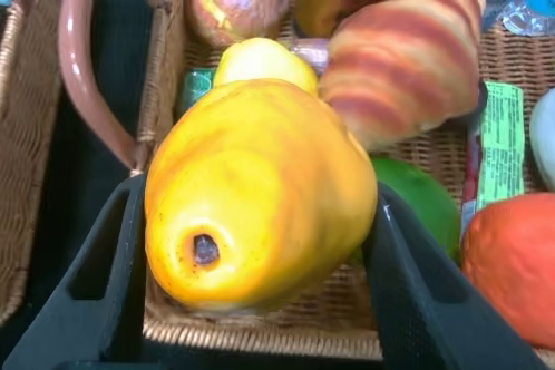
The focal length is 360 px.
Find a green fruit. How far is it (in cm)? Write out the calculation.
Position in the image: (415, 185)
Opposite edges: (388, 158), (459, 236)
Apparent size = √((459 − 388)² + (236 − 158)²) = 105 px
True size ≈ 5.5 cm
Depth = focal length × true size / apparent size = 360 × 5.5 / 105 = 18.9 cm
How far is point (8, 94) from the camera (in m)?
0.220
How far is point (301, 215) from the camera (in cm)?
8.8
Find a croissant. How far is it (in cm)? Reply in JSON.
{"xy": [400, 77], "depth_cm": 17.9}
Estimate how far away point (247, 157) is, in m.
0.088
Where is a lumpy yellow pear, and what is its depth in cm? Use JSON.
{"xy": [262, 194], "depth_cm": 8.4}
